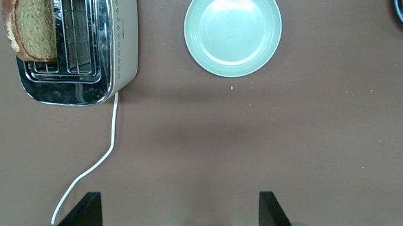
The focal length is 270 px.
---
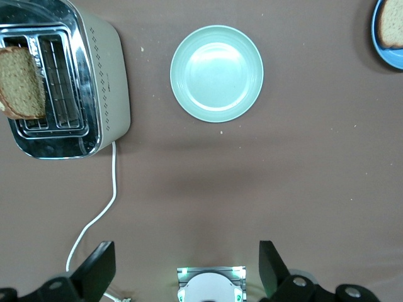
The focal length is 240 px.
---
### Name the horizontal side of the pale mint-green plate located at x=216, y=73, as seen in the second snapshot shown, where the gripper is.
Left.

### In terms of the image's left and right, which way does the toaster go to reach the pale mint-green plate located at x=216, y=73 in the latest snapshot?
Right.

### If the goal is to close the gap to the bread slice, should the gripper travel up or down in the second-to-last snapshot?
Up.

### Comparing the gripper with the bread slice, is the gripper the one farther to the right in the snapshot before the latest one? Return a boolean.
True

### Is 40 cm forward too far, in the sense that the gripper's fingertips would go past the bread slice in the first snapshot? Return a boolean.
True

